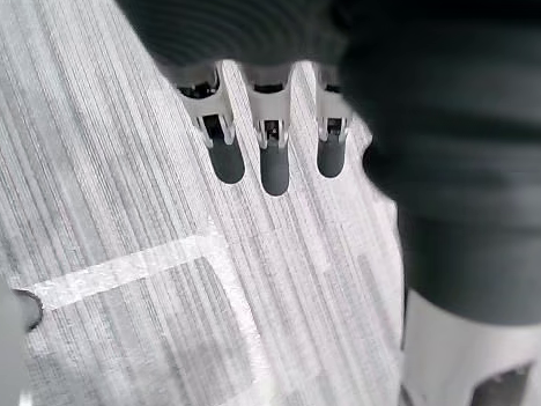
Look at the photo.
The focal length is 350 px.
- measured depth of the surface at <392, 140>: 63 millimetres
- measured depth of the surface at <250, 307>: 574 millimetres
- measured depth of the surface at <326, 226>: 674 millimetres
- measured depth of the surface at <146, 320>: 505 millimetres
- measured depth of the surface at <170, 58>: 86 millimetres
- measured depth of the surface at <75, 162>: 514 millimetres
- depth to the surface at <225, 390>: 530 millimetres
